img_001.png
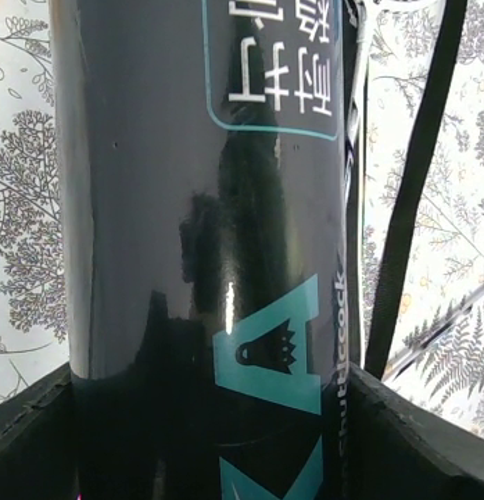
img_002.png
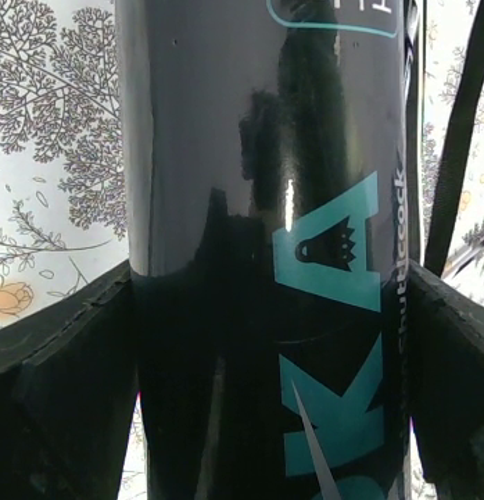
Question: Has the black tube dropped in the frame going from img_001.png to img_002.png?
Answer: no

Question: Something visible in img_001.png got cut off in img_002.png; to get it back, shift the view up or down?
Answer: up

